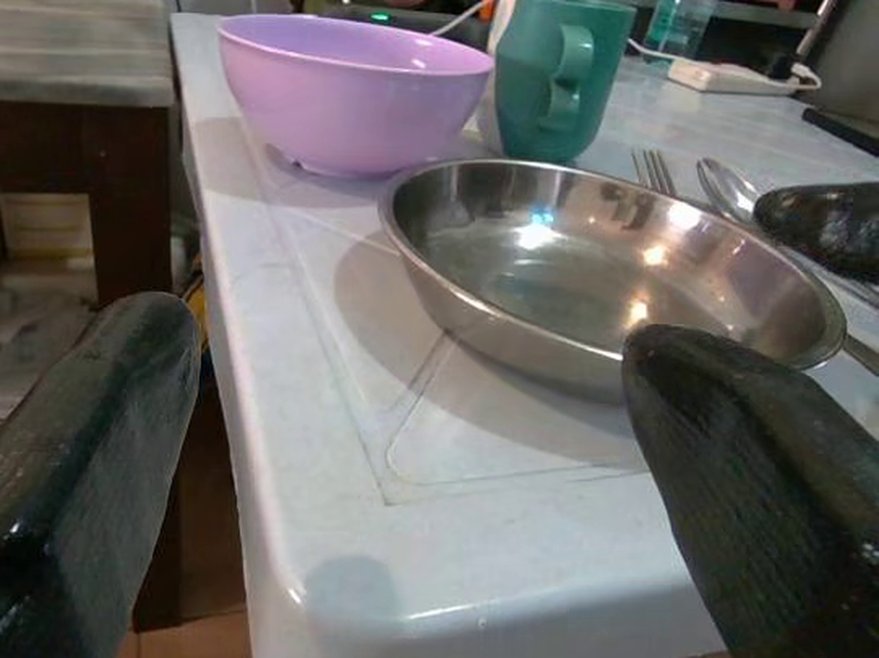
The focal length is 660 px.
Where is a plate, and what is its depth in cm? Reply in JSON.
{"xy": [604, 274], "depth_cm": 27.3}
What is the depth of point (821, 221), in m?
0.202
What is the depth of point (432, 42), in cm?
38.5
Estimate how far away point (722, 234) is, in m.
0.261
